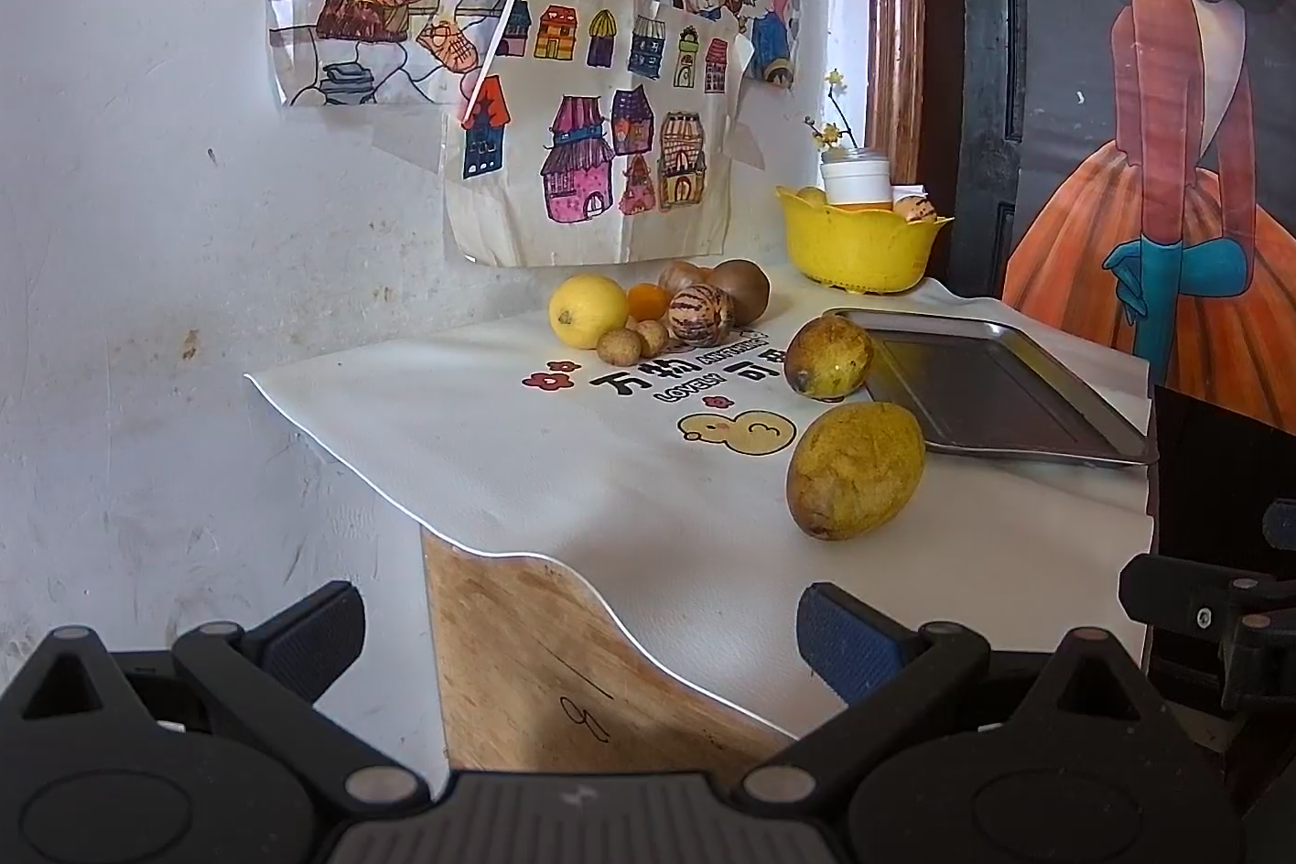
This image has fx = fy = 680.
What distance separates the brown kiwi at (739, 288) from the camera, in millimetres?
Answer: 553 mm
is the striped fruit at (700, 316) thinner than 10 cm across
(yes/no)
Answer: Yes
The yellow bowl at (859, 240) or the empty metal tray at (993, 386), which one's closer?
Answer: The empty metal tray
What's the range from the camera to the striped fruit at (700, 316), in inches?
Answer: 19 in
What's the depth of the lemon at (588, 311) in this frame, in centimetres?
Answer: 47 cm
